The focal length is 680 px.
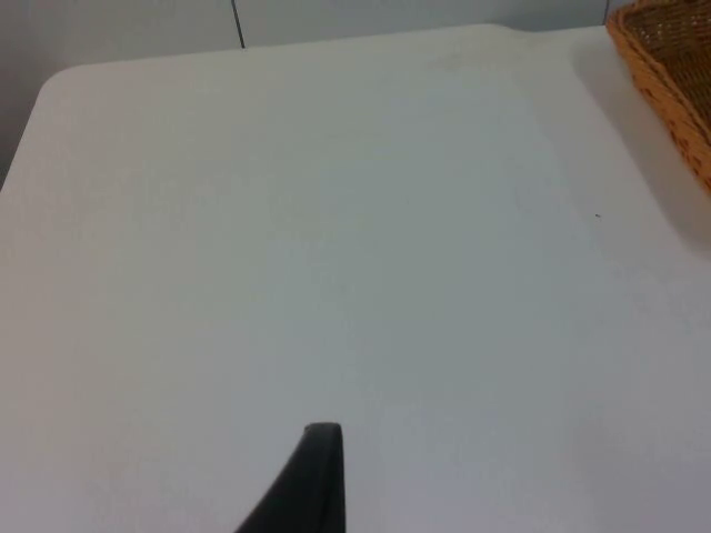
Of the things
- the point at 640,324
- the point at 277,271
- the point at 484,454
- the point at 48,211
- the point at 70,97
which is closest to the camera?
the point at 484,454

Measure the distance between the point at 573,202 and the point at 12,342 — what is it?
44.6 centimetres

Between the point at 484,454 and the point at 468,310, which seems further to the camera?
the point at 468,310

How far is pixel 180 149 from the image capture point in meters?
0.639

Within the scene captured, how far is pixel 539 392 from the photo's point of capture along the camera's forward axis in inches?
17.64

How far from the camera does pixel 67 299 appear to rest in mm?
524

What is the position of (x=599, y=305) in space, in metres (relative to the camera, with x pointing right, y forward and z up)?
(0.172, 0.492, -0.020)

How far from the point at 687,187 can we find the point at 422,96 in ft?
0.838

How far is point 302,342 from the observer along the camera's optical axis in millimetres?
485

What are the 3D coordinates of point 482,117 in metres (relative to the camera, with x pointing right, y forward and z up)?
(0.116, 0.644, 0.152)

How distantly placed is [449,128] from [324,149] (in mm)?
118

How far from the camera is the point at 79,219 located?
58.3cm

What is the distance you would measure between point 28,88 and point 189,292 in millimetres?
408

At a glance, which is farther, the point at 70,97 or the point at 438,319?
the point at 70,97

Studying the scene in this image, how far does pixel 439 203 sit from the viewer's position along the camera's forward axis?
0.571 m

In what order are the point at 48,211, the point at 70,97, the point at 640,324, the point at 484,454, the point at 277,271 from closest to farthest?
the point at 484,454, the point at 640,324, the point at 277,271, the point at 48,211, the point at 70,97

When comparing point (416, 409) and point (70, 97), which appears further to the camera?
point (70, 97)

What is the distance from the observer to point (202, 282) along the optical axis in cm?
52.7

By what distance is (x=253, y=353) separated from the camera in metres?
0.480

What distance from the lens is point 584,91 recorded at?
66.0 cm

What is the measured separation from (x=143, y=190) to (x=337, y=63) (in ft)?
0.823

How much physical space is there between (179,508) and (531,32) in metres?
0.616

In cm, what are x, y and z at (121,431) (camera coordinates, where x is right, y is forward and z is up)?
(-15.5, 44.6, -9.9)
